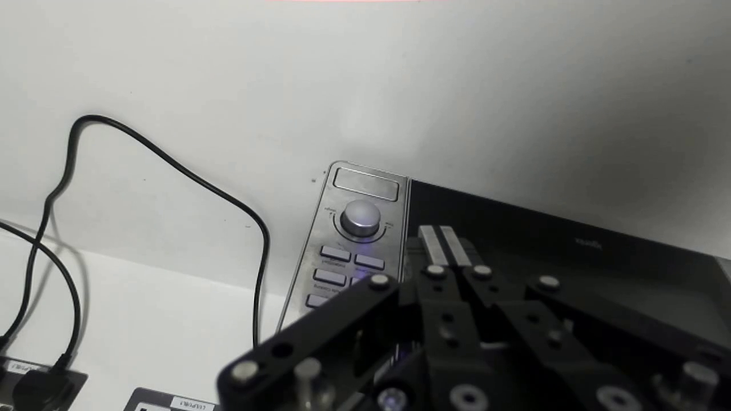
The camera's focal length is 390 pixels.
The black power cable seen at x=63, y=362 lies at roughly 48.1 cm from the camera.
